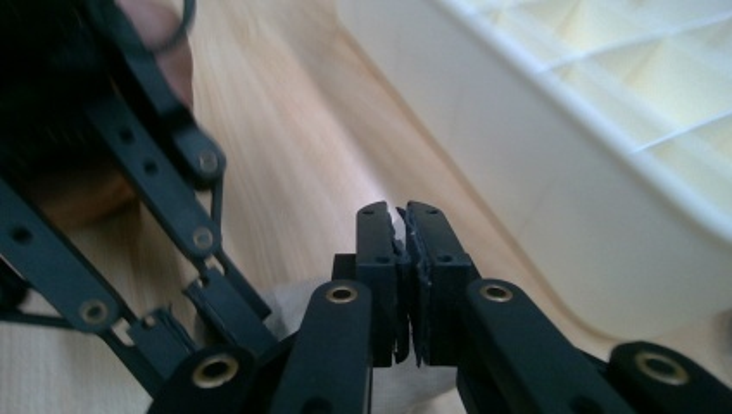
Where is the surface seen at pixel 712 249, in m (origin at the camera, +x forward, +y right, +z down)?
(0.091, 0.085, 0.010)

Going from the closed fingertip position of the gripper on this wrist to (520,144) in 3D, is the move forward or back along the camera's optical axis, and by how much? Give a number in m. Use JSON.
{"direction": "forward", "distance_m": 0.027}

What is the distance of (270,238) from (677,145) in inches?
6.82

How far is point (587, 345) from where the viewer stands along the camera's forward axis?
0.478 ft

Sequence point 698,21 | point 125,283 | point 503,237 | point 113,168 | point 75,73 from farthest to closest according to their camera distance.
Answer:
point 698,21 → point 503,237 → point 125,283 → point 113,168 → point 75,73

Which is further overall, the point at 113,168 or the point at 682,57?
the point at 682,57

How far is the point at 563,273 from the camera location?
0.144m

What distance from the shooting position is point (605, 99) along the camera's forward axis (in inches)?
7.55

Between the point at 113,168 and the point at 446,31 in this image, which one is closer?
the point at 113,168

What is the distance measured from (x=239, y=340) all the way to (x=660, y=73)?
24.5cm

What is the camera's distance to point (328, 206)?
18.1 cm

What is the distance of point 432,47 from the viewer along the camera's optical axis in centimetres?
17.0

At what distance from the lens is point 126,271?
156 millimetres

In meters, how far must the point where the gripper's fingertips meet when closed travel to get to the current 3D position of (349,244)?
0.060

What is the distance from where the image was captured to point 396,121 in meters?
0.219

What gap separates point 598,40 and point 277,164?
209 millimetres

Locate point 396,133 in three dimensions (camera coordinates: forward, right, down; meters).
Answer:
(0.213, 0.017, -0.041)

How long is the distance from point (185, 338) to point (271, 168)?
114 millimetres

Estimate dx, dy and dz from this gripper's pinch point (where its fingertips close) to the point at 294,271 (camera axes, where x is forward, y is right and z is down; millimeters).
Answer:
(47, -39, 21)

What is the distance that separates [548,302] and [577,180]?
6.0 centimetres

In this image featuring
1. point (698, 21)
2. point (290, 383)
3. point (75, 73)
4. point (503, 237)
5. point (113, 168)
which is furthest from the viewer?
point (698, 21)

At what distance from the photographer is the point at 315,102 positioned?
22.7 centimetres

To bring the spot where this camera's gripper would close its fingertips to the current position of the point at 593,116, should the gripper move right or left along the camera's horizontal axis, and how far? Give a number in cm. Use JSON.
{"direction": "right", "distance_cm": 5.7}

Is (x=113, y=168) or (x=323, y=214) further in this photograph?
(x=323, y=214)

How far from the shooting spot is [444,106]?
0.180 meters

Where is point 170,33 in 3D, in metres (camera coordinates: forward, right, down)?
(0.111, -0.058, -0.052)

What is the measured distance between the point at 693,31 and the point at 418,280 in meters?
0.242
